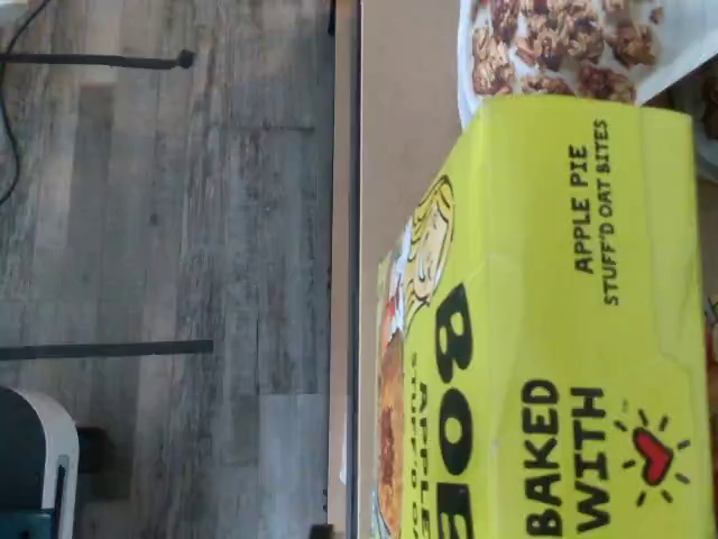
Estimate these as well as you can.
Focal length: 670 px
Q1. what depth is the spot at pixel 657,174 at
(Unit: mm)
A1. 145

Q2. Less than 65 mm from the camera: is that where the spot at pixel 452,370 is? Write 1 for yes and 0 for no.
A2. 0

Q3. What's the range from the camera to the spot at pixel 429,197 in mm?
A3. 199

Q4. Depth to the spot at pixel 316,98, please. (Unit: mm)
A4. 1119

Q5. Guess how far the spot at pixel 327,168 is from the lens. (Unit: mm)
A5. 1091

